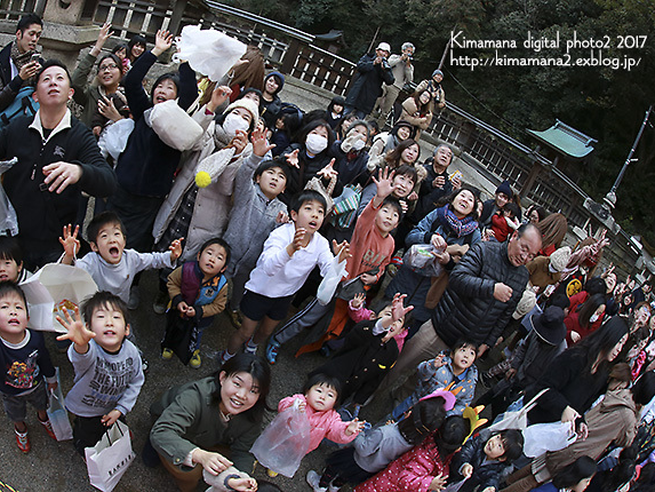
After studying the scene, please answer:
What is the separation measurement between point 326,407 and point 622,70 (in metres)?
18.6

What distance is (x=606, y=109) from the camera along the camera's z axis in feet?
64.9

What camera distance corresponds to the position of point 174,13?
8366mm

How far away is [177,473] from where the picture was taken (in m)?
3.32

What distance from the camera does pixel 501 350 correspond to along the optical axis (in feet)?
22.1

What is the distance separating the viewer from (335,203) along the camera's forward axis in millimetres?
5059

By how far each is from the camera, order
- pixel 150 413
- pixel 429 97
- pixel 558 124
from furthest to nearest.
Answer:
pixel 558 124 > pixel 429 97 > pixel 150 413

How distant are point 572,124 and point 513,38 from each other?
3898 millimetres

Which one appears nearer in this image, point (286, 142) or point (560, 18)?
point (286, 142)

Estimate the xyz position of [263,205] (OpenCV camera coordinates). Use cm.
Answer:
(-52, -33, 444)

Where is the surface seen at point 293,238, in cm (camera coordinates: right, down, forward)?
(-26, -6, 416)

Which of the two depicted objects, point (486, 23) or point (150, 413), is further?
point (486, 23)

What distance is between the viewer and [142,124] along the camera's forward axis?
412cm

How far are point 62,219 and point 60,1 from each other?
381cm

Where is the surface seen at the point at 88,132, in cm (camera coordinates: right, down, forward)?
(-158, -75, 359)

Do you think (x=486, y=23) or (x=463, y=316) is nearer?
(x=463, y=316)

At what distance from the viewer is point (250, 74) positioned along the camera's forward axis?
19.2 feet

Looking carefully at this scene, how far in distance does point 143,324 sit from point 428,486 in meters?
2.69

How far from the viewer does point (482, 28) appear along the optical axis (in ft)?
70.5

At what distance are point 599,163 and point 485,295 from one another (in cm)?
1761

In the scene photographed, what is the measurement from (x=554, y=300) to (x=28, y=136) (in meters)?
5.31

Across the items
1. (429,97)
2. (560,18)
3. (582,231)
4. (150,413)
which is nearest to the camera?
(150,413)

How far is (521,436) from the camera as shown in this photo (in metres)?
3.86
